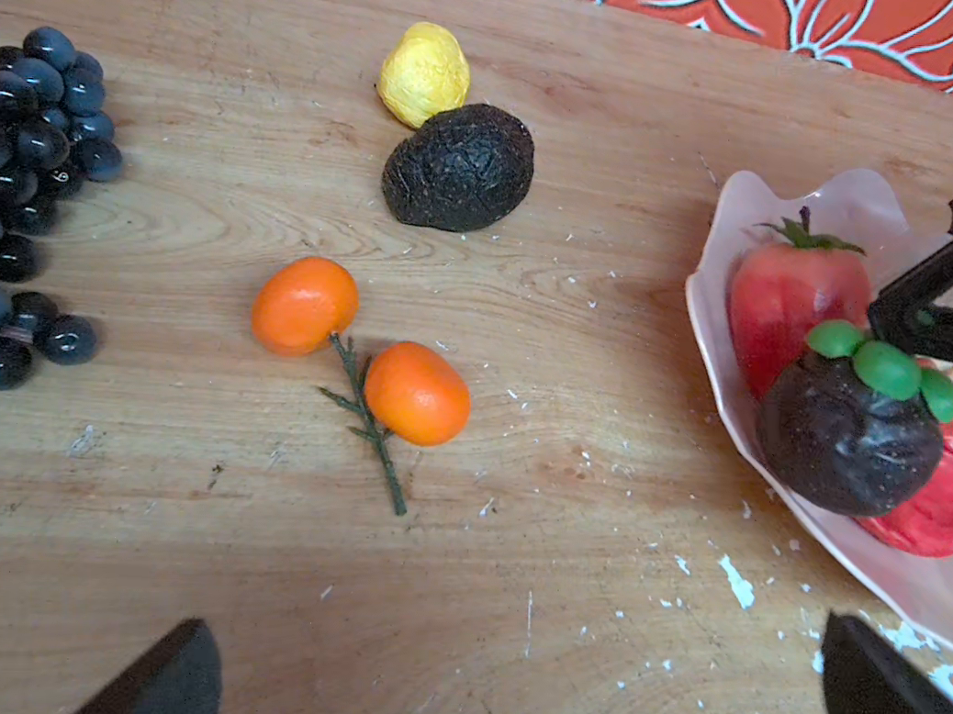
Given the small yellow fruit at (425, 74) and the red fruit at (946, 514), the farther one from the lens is the small yellow fruit.
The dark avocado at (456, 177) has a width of 7.5 centimeters.
